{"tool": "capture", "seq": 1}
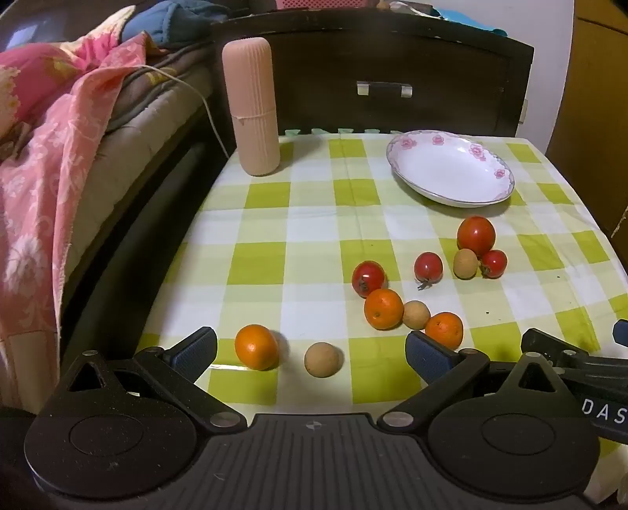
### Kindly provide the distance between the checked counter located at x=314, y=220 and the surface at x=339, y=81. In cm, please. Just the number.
26.8

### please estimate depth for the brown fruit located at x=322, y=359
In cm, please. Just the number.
20.8

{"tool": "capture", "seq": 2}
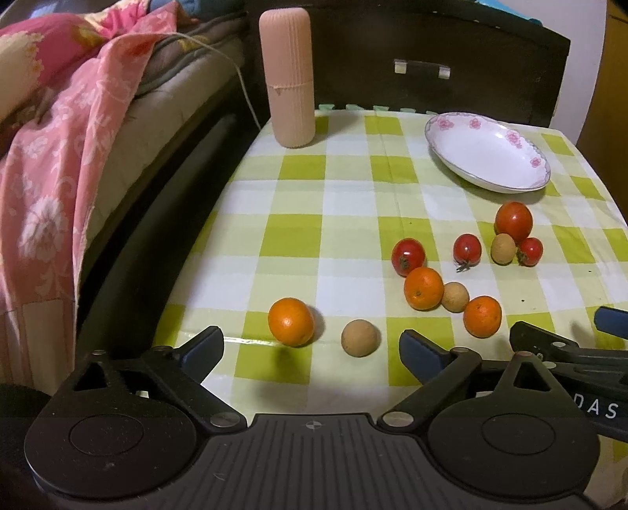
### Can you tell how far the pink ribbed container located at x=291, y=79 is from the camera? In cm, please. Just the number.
29.3

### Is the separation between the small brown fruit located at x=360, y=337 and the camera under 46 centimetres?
yes

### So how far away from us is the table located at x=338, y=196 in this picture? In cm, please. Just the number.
31.6

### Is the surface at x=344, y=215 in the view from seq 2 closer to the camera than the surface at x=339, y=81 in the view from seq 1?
yes

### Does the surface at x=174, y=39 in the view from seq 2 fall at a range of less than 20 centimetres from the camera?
no

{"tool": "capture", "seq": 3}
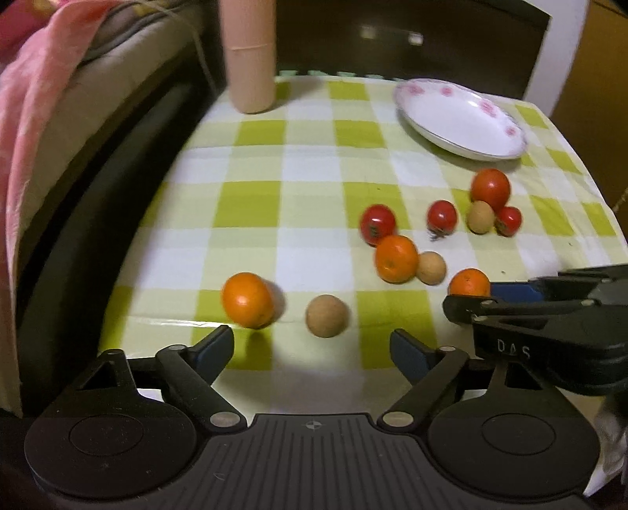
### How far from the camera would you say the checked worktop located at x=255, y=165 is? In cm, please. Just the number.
27.7

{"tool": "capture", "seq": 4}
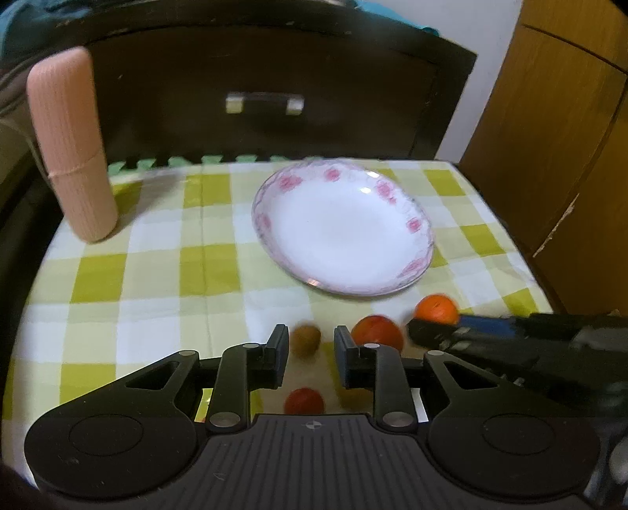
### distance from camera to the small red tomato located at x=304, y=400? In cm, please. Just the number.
18.2

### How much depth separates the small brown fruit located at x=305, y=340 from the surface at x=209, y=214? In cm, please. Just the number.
7.1

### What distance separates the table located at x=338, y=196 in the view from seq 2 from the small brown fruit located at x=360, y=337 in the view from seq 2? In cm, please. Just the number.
17.2

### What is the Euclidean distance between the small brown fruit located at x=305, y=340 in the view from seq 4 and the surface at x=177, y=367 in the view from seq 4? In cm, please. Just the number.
15.3

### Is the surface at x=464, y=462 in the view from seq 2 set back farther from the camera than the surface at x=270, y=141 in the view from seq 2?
no

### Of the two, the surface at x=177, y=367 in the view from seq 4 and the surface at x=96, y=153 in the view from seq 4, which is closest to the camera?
surface at x=177, y=367 in the view from seq 4

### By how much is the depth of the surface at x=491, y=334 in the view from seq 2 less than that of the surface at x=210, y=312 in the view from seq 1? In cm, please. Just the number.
5.8

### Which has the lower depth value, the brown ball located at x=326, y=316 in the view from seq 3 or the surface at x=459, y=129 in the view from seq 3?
brown ball located at x=326, y=316 in the view from seq 3

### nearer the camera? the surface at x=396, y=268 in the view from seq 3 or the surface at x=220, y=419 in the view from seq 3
surface at x=220, y=419 in the view from seq 3

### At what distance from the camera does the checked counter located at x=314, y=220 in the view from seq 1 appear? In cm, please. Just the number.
33.4

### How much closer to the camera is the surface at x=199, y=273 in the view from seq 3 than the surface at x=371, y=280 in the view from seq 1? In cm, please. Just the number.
3.6

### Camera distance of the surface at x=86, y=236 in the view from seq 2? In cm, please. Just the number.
14.6

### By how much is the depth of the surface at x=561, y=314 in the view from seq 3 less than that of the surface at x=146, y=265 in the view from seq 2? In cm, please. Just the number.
14.1

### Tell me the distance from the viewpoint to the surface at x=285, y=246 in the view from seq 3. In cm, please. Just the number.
22.7

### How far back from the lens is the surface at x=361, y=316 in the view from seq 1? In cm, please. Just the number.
25.3

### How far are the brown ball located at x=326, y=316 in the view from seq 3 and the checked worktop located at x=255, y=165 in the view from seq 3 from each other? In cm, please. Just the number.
17.7

